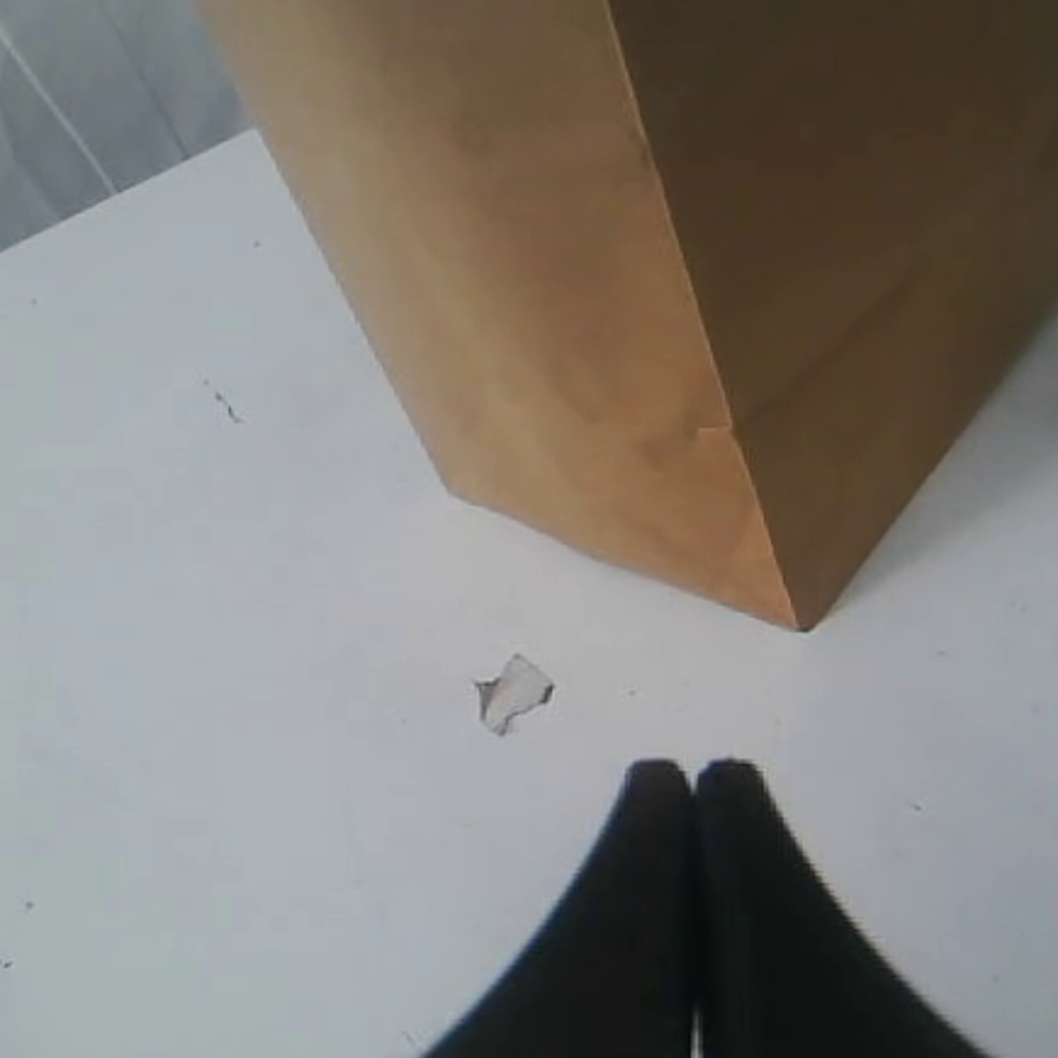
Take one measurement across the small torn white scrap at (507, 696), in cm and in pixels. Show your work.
Real size ≈ 2.0 cm
Endpoints: (481, 716), (541, 671)
Size in pixels = sqrt((541 - 481)^2 + (716 - 671)^2) = 75 px
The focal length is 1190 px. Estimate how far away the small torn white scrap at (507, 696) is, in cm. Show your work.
Depth = focal length * real size / size in pixels = 1190 * 2.0 / 75 = 31.7 cm
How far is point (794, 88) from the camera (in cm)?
24.6
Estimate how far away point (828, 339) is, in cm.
27.9
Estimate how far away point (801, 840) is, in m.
0.264
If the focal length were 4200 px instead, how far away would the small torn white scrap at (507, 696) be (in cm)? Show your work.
Depth = focal length * real size / size in pixels = 4200 * 2.0 / 75 = 112.0 cm
